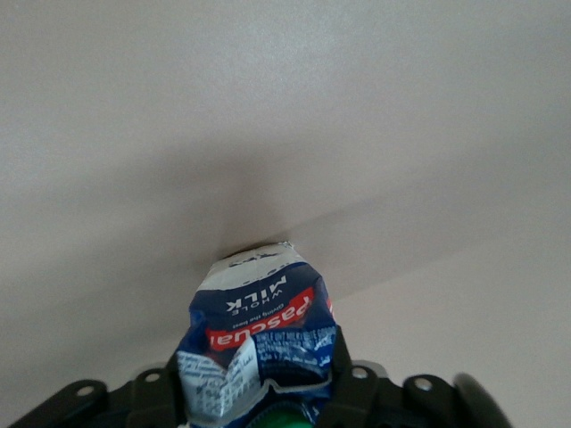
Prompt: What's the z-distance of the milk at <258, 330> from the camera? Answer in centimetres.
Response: 13.7

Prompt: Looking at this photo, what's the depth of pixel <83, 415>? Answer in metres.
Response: 0.097

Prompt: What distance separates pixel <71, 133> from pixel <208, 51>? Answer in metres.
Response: 0.119

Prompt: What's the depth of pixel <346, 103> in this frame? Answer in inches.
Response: 10.7

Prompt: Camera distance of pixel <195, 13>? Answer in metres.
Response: 0.243

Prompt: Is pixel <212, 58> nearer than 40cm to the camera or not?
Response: yes

